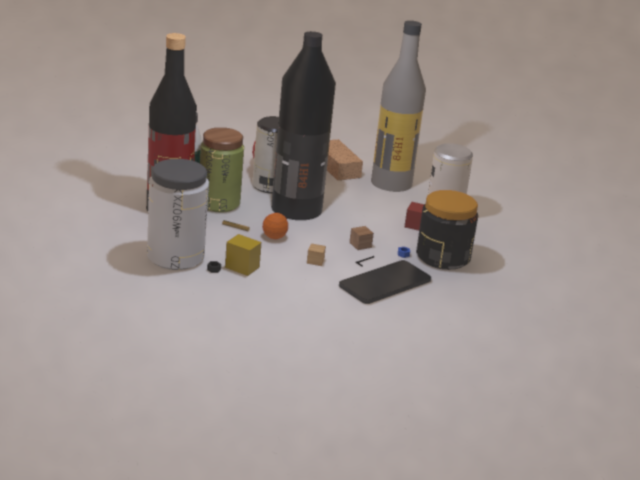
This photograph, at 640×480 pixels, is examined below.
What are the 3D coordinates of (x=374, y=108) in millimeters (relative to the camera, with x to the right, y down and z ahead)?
(114, -274, 2510)

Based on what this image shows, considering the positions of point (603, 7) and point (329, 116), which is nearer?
point (329, 116)

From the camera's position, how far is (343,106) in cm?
250.3

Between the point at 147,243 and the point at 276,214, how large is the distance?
0.22 metres

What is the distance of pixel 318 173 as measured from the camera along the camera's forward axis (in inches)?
78.49

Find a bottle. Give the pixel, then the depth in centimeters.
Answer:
(171, 111), 189.5 centimeters

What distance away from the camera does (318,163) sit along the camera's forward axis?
6.507ft

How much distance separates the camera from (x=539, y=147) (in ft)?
7.89

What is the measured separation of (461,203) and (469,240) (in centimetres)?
6.0

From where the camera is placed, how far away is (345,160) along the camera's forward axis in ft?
7.13

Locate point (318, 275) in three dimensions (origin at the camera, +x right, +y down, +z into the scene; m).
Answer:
(-0.002, 0.055, 1.863)

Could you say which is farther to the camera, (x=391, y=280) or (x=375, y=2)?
(x=375, y=2)

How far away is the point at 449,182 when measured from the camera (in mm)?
2030

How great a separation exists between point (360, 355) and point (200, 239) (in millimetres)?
326

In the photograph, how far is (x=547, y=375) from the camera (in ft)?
5.49

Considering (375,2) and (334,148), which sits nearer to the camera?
(334,148)

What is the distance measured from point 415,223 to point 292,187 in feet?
0.71

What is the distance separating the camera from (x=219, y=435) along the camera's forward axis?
1485 millimetres
